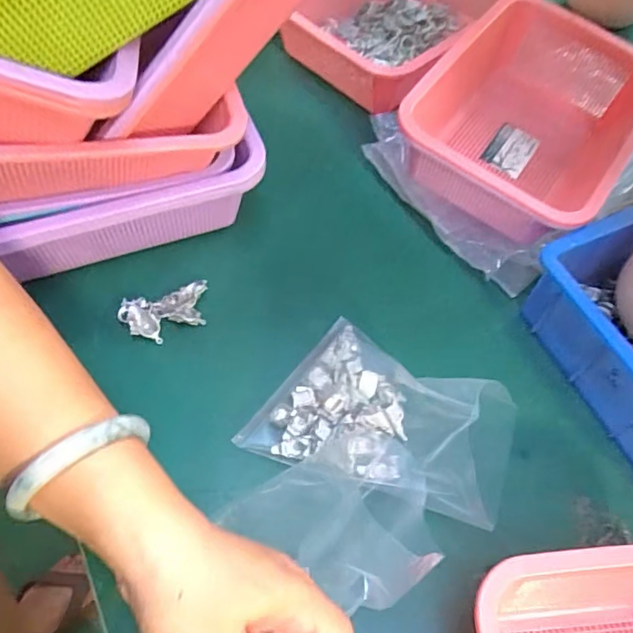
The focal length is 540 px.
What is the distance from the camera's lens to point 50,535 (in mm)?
1043

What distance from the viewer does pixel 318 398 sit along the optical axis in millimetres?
441

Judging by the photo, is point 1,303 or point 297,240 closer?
point 1,303

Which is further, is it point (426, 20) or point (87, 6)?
point (426, 20)

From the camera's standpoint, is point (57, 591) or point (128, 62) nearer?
point (128, 62)

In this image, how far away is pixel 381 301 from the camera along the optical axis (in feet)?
1.71

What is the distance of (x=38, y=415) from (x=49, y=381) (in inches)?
0.70

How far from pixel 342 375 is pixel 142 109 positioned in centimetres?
25.7

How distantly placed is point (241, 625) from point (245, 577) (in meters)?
0.02

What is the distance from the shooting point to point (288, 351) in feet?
1.57

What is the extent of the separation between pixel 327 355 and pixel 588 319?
0.21m

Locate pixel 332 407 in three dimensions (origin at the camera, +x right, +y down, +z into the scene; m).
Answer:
(0.013, 0.072, 0.423)

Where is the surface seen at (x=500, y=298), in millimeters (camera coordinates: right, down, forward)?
(176, -17, 514)

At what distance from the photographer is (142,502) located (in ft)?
0.75

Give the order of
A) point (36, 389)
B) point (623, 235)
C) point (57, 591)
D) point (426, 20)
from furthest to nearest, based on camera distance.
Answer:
1. point (57, 591)
2. point (426, 20)
3. point (623, 235)
4. point (36, 389)

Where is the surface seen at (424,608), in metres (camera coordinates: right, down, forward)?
(0.074, 0.202, 0.362)

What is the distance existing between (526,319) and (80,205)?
39.8 cm

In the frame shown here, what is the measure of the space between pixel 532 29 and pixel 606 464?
0.47m

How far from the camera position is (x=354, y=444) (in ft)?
1.39

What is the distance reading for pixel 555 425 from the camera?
1.477 ft

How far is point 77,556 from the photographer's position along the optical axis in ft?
3.27

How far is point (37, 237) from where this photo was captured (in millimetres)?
421

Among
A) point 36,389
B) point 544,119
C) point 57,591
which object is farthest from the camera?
point 57,591
